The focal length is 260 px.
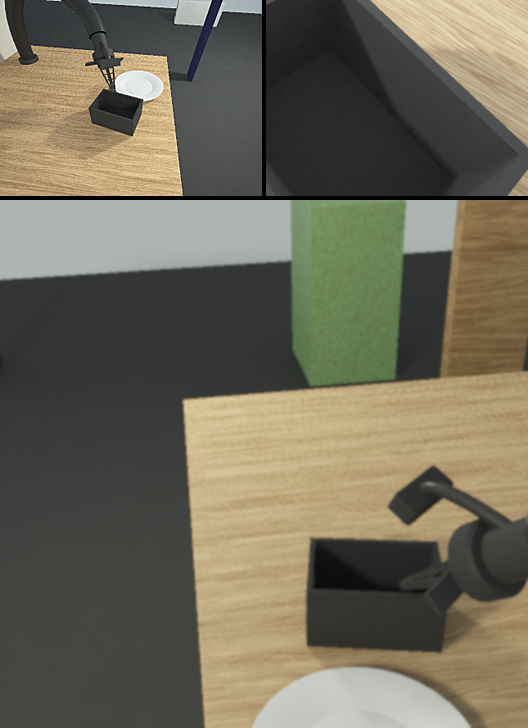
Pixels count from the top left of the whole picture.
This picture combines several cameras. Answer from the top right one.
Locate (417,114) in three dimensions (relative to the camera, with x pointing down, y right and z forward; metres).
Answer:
(0.010, 0.013, 0.168)

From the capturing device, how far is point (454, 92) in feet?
0.421

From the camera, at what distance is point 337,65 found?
0.205 m

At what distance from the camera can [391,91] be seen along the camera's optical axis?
0.175 m

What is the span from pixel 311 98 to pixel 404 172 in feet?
0.284

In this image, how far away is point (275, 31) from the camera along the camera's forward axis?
0.476 feet

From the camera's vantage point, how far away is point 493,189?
11.2 cm

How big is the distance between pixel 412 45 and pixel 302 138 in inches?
3.97

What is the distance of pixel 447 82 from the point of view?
0.426 feet

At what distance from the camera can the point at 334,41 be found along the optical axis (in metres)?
0.195

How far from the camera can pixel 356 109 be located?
19.3 cm

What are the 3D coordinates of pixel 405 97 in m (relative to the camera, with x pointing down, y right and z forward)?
(-0.001, 0.005, 0.166)

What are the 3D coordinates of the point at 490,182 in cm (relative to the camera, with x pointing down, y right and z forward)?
(3.7, 4.0, 11.9)

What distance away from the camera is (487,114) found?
0.417 ft
